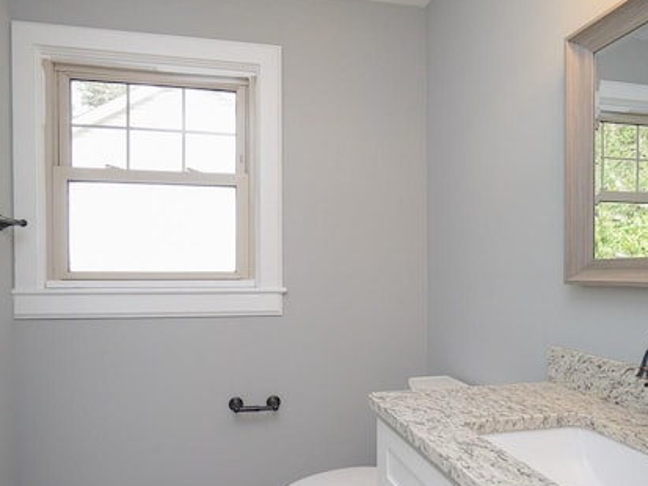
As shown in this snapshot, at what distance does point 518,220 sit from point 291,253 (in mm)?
948

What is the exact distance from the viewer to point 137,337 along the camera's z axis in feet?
6.11

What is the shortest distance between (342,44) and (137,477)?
2080 mm

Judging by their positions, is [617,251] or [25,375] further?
[25,375]

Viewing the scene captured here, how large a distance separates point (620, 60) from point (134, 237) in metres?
1.83

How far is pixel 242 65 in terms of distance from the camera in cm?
200

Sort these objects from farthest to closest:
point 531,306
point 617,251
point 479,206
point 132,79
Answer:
point 132,79
point 479,206
point 531,306
point 617,251

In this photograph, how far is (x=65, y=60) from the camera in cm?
190

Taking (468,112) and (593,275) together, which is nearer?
(593,275)

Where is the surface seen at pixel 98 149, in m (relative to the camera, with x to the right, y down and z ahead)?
(-0.97, -0.40, 1.99)

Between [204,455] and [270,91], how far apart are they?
5.24 feet

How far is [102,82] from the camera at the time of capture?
6.62 feet

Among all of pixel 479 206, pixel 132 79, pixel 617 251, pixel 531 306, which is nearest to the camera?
pixel 617 251

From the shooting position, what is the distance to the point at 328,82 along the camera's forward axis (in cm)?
207

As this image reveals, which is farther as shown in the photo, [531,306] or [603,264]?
[531,306]

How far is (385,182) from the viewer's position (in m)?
2.11

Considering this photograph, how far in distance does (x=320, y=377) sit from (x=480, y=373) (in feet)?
2.30

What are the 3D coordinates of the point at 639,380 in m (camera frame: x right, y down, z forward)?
(0.73, 0.32, 1.01)

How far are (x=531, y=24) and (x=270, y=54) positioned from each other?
3.45 feet

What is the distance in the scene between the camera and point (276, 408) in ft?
6.29

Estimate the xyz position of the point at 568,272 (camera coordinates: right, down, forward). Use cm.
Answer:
(67, 8, 123)

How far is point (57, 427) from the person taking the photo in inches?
70.0

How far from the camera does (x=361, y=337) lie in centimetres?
204
